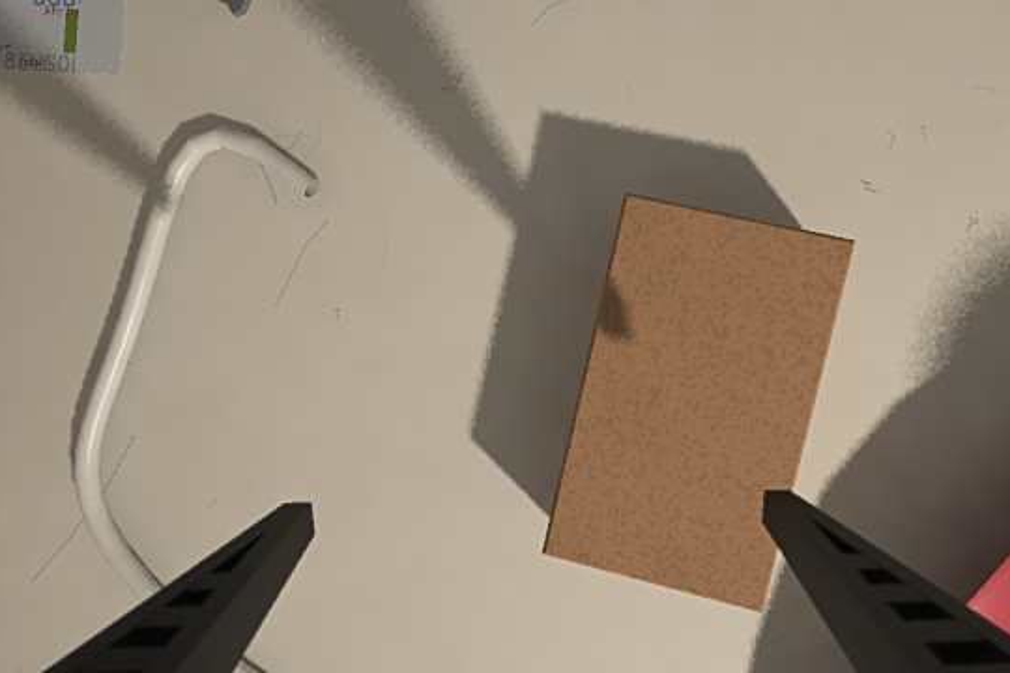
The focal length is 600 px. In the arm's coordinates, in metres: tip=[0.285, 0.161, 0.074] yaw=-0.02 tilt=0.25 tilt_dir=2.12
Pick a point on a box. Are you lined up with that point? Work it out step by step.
Box: at (696, 397)
Going straight down, the gripper lands at: (570, 443)
Gap right in the image ≈ 0.029 m
Gap up in the image ≈ 0.014 m
Image right, in the arm's axes = (cos(yaw), sin(yaw)) = (cos(-0.02), sin(-0.02)) = (1.000, -0.020)
Image up, in the arm's axes = (-sin(yaw), cos(yaw)) = (0.020, 1.000)
Move = gap right × image right + gap up × image up = 0.029 × (1.000, -0.020) + 0.014 × (0.020, 1.000) = (0.029, 0.013) m
Target = tip + move = (0.285, 0.161) + (0.029, 0.013) = (0.314, 0.174) m
Length of the move = √(0.029² + 0.013²) = 0.032 m
Lined up (within 0.02 m)? 0.032 ≥ 0.02, so no
